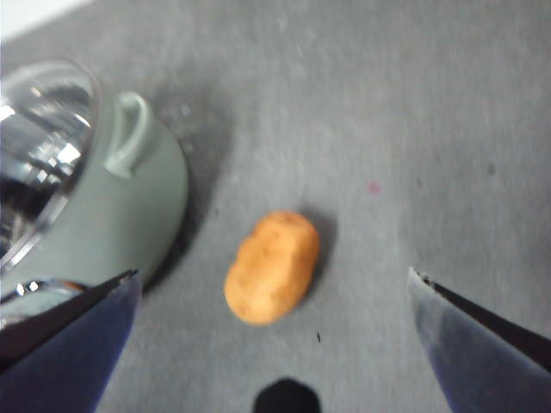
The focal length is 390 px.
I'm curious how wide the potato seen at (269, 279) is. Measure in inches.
2.4 inches
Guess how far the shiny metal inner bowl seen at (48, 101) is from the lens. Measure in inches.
15.8 inches
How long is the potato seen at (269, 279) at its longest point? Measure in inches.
3.6 inches
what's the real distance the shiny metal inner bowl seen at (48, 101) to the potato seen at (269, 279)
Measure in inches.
12.0 inches
